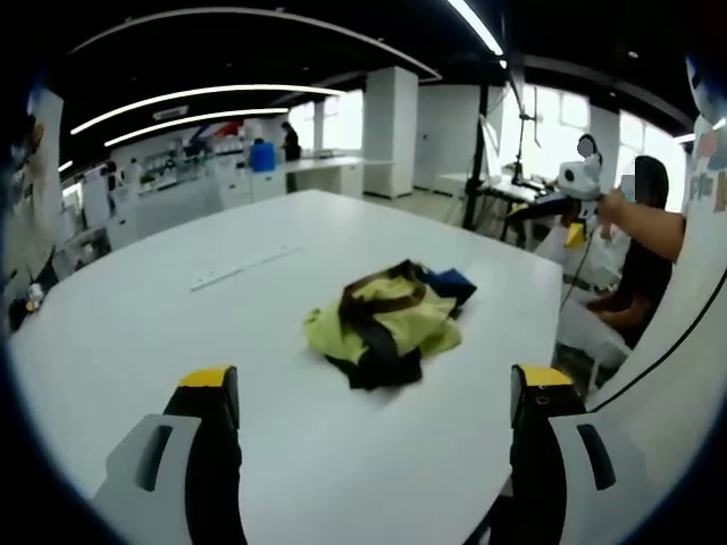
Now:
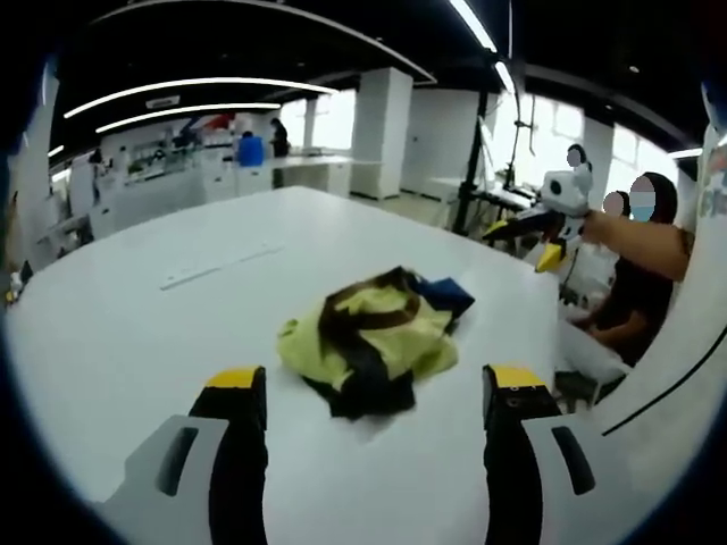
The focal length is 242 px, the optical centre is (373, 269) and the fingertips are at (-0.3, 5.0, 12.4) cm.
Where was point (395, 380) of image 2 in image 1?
[404, 356]
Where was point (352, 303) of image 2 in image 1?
[367, 292]
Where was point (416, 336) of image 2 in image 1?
[422, 319]
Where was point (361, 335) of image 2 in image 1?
[375, 318]
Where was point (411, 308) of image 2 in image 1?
[418, 294]
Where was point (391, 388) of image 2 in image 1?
[401, 364]
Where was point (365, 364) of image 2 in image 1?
[378, 342]
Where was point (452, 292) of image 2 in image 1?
[456, 281]
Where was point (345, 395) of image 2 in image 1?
[362, 369]
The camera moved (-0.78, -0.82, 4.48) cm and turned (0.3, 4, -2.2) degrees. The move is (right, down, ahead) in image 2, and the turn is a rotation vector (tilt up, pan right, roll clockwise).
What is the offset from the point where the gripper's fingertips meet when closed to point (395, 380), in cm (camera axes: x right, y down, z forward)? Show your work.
Same point in image 1: (404, 356)
Lens distortion: too large to triangulate
Depth ~ 23.5 cm
Right of the camera ~ 2.4 cm
Down from the camera ~ 11.8 cm
Offset = (right, down, depth) - fingertips = (2.4, 11.8, 23.5) - (-0.3, 5.0, 12.4) = (2.7, 6.8, 11.1) cm
Would the fingertips close on that exact spot? no
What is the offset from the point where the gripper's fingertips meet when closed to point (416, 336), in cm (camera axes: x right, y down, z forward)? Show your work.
Same point in image 1: (422, 319)
Lens distortion: too large to triangulate
Depth ~ 24.6 cm
Right of the camera ~ 4.6 cm
Down from the camera ~ 7.2 cm
Offset = (right, down, depth) - fingertips = (4.6, 7.2, 24.6) - (-0.3, 5.0, 12.4) = (4.9, 2.2, 12.2) cm
Would the fingertips close on that exact spot? no
